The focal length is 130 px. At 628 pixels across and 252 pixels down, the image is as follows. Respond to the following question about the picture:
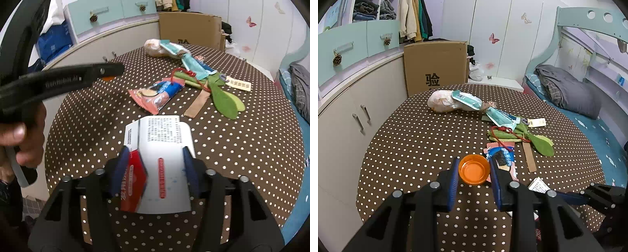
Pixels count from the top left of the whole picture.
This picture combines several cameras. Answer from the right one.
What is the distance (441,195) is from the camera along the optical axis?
72 mm

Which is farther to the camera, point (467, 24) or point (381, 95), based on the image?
point (467, 24)

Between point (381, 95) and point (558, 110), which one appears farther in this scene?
point (558, 110)

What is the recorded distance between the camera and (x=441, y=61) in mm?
737

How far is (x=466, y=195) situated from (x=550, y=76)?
1.445m

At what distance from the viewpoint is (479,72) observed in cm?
126.6

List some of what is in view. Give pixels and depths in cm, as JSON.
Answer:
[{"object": "bed", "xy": [574, 99], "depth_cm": 92.9}, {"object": "small orange cap", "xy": [474, 169], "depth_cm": 12.0}, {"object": "cardboard box", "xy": [435, 65], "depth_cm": 75.0}, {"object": "polka-dot table", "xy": [415, 140], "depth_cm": 21.1}, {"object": "crumpled plastic bag", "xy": [441, 100], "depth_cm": 24.5}]

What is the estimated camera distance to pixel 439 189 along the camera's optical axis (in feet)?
0.245

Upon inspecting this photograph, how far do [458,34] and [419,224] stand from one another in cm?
156.0

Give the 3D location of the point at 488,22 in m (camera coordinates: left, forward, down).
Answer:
(-0.182, 1.060, -1.176)

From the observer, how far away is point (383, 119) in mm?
606

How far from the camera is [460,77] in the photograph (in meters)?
0.834

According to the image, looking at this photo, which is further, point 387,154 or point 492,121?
point 492,121

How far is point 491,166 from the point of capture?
108 mm

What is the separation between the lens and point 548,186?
0.160 m

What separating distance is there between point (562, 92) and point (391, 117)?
1291mm

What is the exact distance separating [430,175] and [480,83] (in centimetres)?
124.1

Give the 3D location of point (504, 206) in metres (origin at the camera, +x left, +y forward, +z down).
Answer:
(-0.020, 0.065, 0.050)
